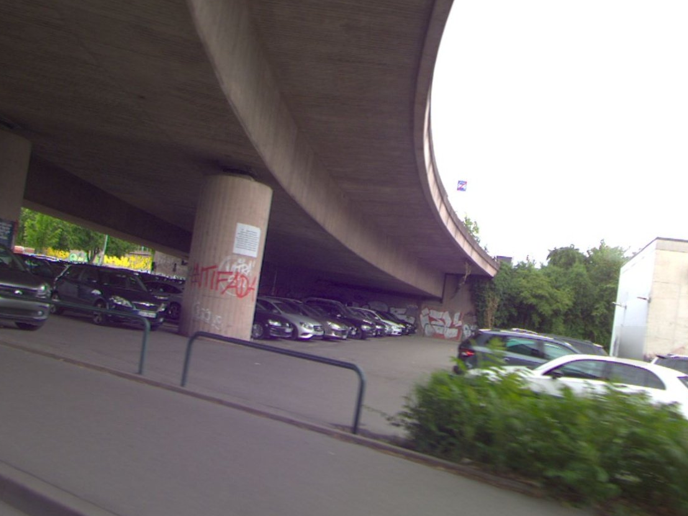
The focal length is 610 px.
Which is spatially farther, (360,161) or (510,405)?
(360,161)

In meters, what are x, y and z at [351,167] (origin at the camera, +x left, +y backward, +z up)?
(-0.34, -23.43, 3.25)

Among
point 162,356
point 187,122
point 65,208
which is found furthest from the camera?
point 65,208

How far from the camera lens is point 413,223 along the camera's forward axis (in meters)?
31.8

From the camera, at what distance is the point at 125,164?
20965 mm

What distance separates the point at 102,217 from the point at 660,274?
106 ft

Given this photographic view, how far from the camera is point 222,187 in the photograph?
17.1m

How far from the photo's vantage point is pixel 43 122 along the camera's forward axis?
17.6m

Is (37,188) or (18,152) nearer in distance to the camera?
(18,152)

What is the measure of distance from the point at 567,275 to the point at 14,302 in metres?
47.7

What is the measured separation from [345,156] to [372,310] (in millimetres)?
21494

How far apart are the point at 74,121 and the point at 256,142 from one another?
5176mm

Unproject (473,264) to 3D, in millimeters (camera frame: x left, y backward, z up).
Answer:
(-9063, -42127, -458)

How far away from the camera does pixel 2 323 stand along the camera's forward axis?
12636mm

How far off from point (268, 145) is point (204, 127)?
7.72 ft

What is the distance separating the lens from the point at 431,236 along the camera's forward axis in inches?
1359

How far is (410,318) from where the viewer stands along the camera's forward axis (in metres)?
50.4

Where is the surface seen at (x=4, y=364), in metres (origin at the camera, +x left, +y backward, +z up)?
(3.98, -7.49, -1.22)

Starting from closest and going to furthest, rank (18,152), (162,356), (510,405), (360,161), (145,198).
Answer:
1. (510,405)
2. (162,356)
3. (18,152)
4. (360,161)
5. (145,198)

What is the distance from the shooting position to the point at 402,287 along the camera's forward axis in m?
44.9

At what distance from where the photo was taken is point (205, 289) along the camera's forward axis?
1691 centimetres

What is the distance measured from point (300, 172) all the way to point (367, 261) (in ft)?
40.4

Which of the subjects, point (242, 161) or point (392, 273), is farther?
point (392, 273)
